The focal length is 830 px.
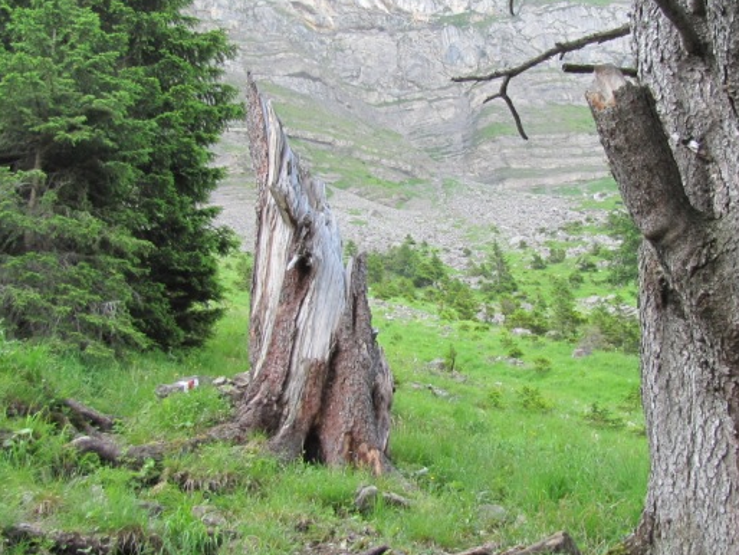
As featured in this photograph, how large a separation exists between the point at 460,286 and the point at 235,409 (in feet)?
101

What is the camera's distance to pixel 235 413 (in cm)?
783

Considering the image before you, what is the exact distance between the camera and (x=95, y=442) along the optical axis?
21.3ft

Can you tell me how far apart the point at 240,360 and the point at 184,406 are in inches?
154

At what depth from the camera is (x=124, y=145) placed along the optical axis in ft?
33.7

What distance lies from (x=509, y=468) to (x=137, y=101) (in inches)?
263

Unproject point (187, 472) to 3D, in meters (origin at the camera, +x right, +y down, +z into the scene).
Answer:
(-1.33, 1.43, 6.30)

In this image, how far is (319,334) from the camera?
787cm

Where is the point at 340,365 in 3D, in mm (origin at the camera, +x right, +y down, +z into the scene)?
(-261, 820, 7847)

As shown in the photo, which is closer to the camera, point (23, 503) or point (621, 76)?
point (621, 76)

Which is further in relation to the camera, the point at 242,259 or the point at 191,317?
the point at 242,259

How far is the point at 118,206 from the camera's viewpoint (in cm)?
1046

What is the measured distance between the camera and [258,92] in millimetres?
9742

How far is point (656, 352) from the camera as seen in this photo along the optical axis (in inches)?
160

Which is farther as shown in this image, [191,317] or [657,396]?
[191,317]

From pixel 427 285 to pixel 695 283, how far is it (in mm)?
37041

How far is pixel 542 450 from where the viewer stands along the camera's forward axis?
29.9 ft

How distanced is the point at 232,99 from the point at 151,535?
900 cm

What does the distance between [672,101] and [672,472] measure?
70.3 inches

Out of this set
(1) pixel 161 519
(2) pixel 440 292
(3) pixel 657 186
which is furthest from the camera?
(2) pixel 440 292

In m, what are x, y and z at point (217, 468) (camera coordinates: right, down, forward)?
(-1.14, 1.44, 6.49)

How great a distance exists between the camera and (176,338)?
1123cm

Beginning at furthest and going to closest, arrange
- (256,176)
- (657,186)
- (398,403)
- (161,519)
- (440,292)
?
(440,292), (398,403), (256,176), (161,519), (657,186)
